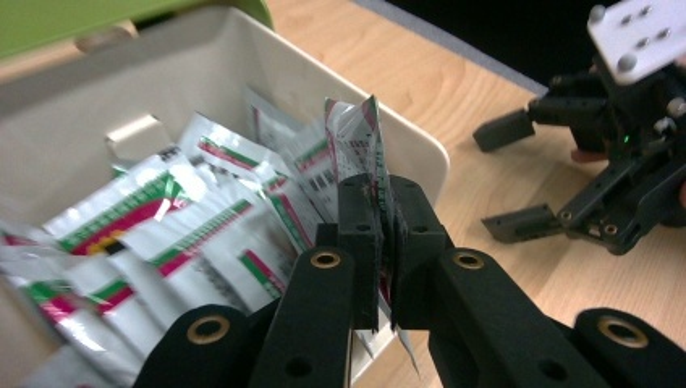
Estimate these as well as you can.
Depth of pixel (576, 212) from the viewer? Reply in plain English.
The range from the camera to pixel (576, 212) is 18.5 cm.
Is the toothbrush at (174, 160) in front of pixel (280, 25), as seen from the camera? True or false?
I don't see the toothbrush anywhere in the frame.
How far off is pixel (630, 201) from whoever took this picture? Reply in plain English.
Seen from the camera, pixel (630, 201) lies at a depth of 17.0 cm.
